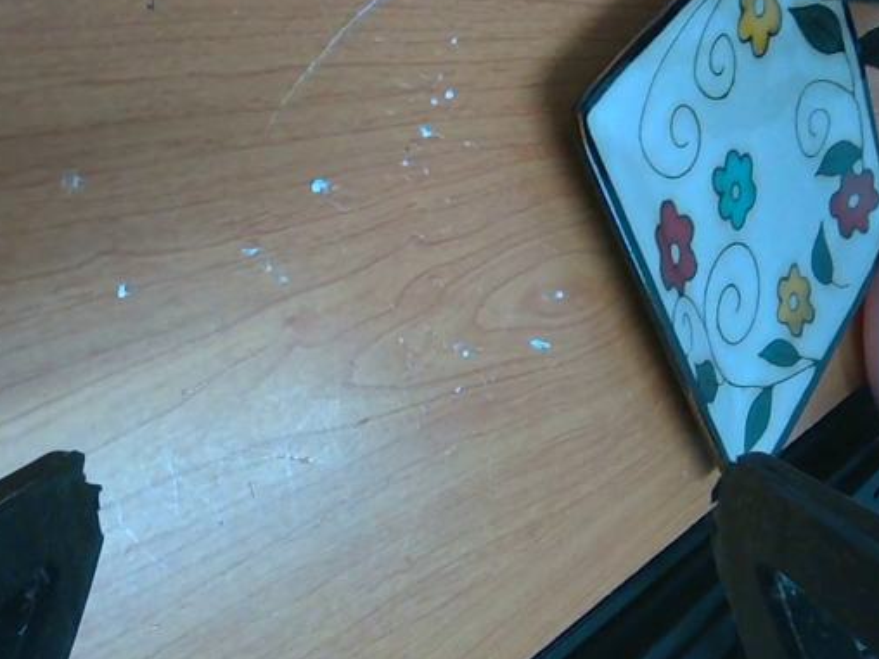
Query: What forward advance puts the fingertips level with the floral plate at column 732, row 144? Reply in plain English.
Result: In the gripper's forward direction, the gap from the tips to the floral plate at column 732, row 144 measures 21.9 cm.
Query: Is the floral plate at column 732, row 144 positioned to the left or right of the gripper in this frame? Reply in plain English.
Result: To reach the floral plate at column 732, row 144, the hand has to go right.
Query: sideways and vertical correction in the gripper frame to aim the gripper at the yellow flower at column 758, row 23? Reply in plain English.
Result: Aligning the claw with the yellow flower at column 758, row 23 in the gripper's own frame takes 15.9 cm right and 3.8 cm up.
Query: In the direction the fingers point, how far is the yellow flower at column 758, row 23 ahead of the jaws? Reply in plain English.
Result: The gripper's remaining advance to be level with the yellow flower at column 758, row 23 is 24.9 cm.
